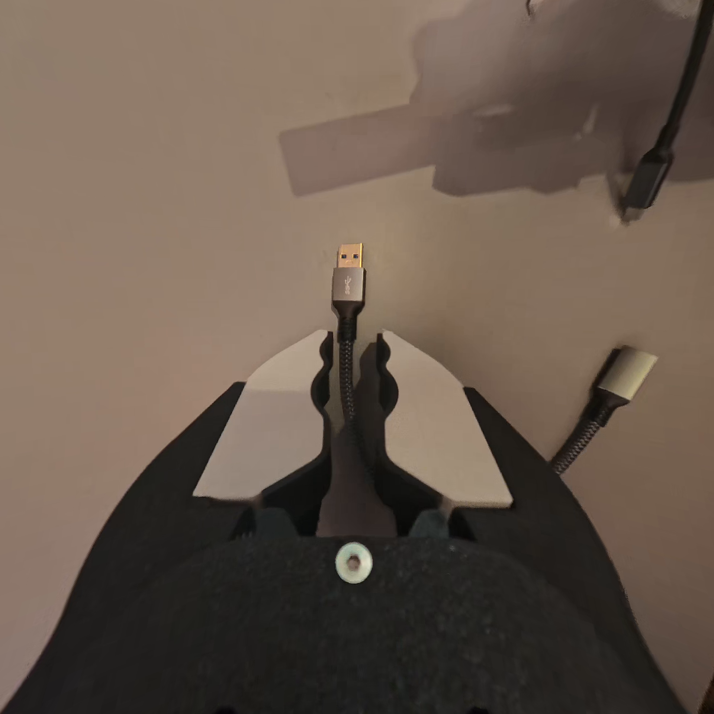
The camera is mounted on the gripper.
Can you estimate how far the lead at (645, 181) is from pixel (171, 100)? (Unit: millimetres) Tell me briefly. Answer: Estimated: 247 mm.
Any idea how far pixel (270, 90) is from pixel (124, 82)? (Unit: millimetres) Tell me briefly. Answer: Around 69 mm.
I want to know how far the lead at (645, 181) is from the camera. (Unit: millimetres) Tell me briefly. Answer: Approximately 160 mm.
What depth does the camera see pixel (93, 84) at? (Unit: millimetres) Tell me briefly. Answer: Estimated at 142 mm.
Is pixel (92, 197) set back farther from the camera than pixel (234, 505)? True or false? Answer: true
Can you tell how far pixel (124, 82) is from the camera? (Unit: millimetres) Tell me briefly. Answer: Looks like 144 mm.
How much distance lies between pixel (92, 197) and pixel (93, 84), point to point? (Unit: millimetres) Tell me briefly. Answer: Somewhere around 54 mm.
